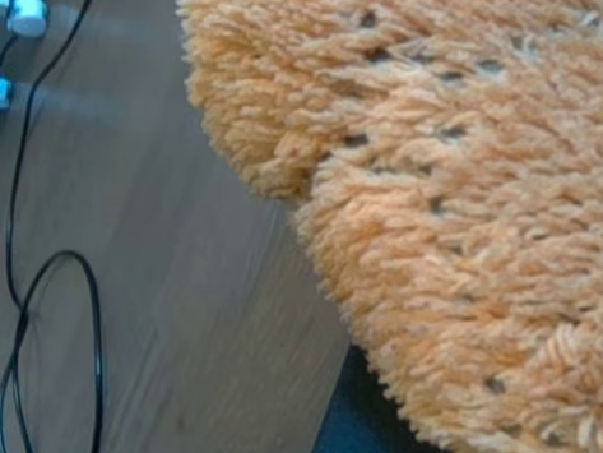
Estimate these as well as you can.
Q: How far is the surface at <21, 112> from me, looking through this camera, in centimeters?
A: approx. 119.4 centimeters
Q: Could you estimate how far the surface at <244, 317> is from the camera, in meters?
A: approx. 0.554 meters
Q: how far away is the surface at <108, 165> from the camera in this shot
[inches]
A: approx. 33.1 inches
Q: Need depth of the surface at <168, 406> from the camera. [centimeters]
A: approx. 64.6 centimeters
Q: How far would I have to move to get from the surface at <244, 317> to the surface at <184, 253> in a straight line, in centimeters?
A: approx. 11.7 centimeters
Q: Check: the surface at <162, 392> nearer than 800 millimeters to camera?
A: yes
